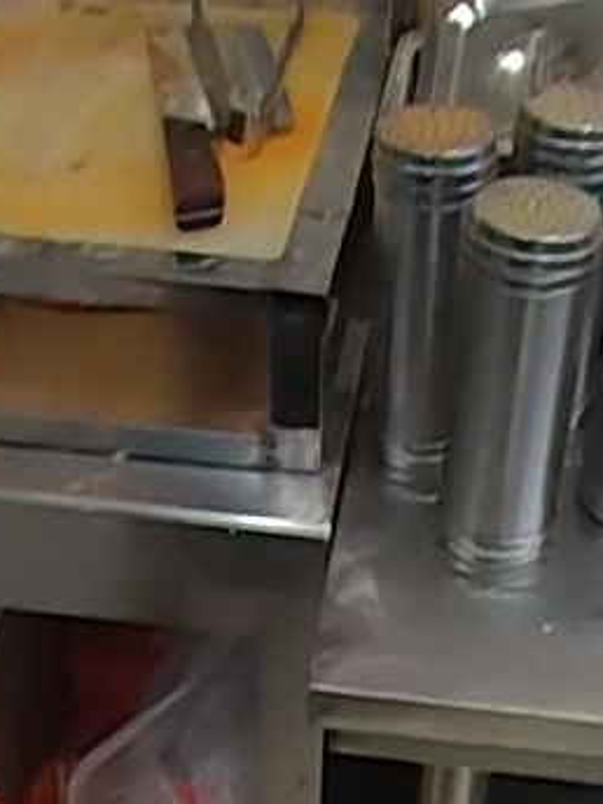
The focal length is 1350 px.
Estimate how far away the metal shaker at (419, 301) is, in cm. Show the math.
Endpoints: (434, 104), (434, 496)
True size ≈ 21.4 cm
Size in pixels = 496 - 104 = 392 px
Depth = focal length × true size / size in pixels = 1350 × 21.4 / 392 = 73.7 cm
